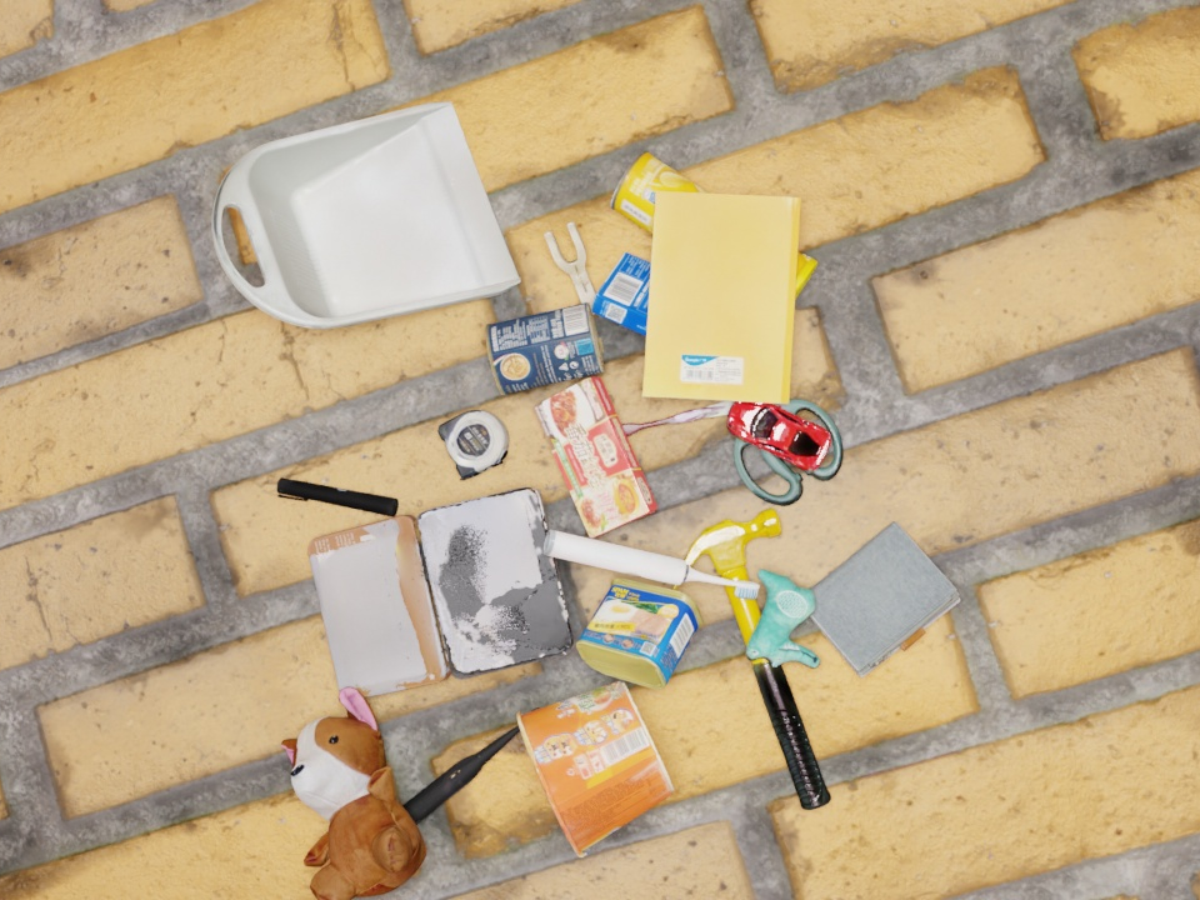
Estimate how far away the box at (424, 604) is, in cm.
117.7
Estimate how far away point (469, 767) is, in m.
1.181
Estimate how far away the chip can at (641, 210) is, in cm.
117.4
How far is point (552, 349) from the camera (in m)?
1.144
